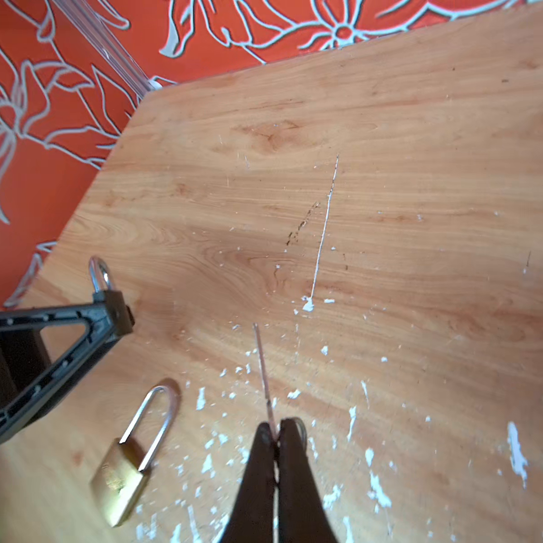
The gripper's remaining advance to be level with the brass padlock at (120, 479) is 12 centimeters.
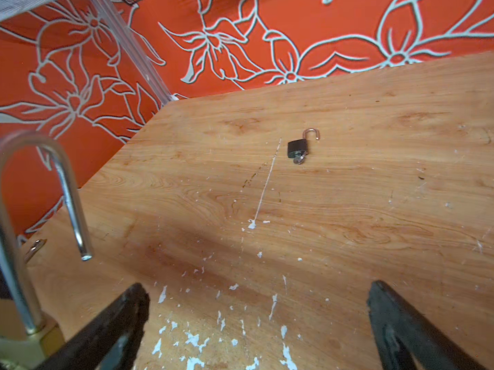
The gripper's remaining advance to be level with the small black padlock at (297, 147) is 28 centimeters.
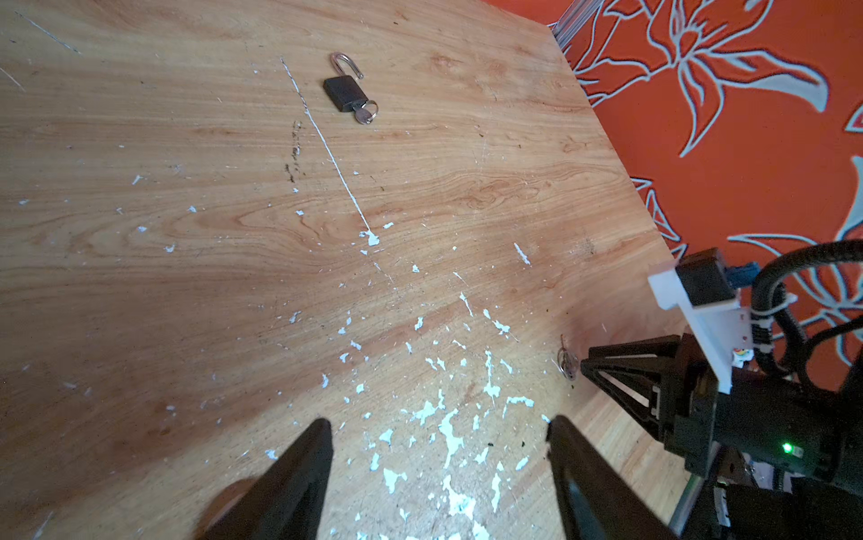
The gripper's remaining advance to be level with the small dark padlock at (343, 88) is 26 centimeters.
